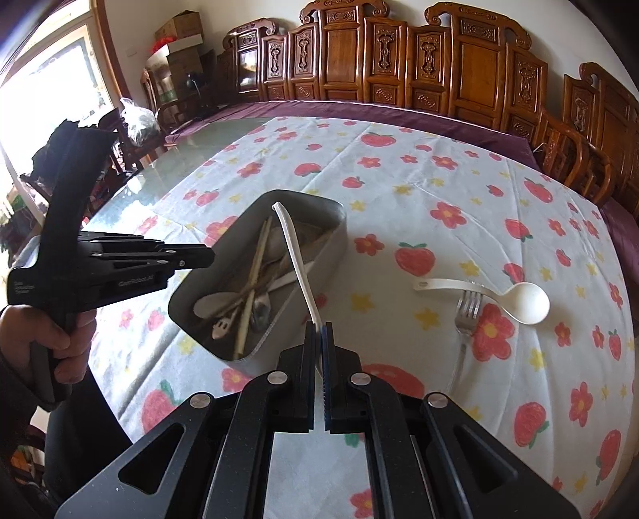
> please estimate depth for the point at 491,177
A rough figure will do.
Approx. 0.37 metres
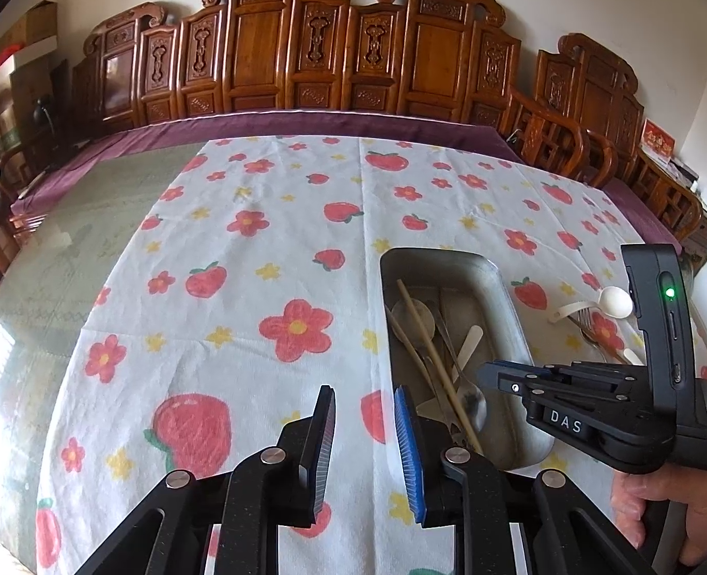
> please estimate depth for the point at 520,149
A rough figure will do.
Approx. 0.99 metres
